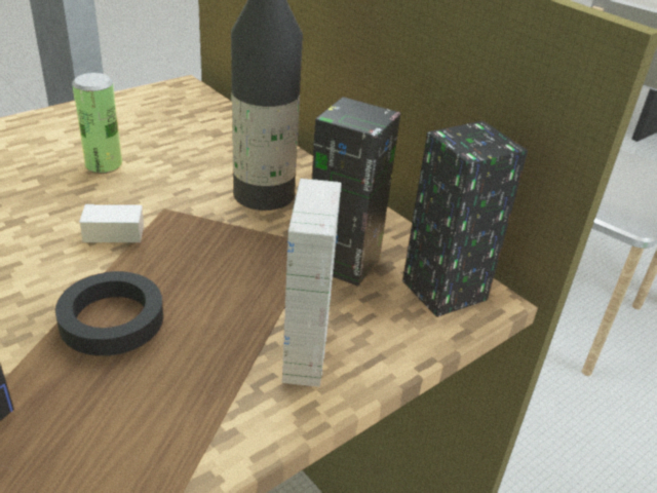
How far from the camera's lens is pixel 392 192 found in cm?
101.6

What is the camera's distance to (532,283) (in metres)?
0.866

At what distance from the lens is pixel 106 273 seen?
2.590ft

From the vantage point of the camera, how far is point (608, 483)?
5.328 feet

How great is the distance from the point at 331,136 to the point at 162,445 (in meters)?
0.353

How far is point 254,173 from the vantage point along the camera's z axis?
3.043 ft

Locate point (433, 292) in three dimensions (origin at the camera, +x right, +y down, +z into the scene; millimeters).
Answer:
(120, 52, 799)

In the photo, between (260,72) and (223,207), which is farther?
(223,207)

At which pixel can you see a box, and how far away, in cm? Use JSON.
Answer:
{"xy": [461, 215], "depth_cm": 72.4}

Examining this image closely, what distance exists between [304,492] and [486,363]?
2.414 feet

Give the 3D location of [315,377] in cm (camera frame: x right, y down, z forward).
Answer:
(-1.3, 13.1, 70.1)

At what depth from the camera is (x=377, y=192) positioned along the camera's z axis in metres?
0.786

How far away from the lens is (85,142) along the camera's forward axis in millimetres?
979

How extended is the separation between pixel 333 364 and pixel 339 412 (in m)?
0.065

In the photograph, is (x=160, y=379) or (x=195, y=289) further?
(x=195, y=289)

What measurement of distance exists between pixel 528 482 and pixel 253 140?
1.131 meters

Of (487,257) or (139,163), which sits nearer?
(487,257)

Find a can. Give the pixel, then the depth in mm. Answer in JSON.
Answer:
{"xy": [98, 122], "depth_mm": 958}

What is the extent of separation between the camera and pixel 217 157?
42.12 inches
